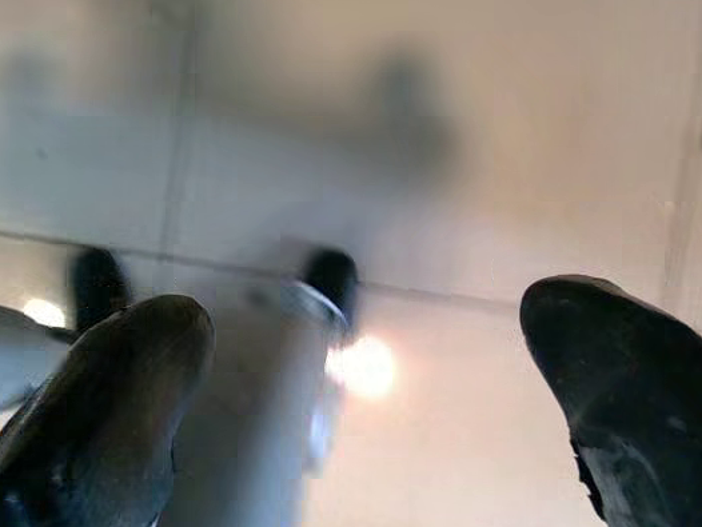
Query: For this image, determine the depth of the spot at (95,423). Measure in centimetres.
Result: Around 6.4 cm.
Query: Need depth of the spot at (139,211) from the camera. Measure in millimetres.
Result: 596 mm.
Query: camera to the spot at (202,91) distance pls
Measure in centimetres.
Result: The depth is 59.7 cm.
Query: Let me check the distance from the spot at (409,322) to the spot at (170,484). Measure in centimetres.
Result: Looks like 51.8 cm.
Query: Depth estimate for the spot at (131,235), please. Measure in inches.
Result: Around 23.4 in.
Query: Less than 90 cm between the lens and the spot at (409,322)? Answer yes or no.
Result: yes
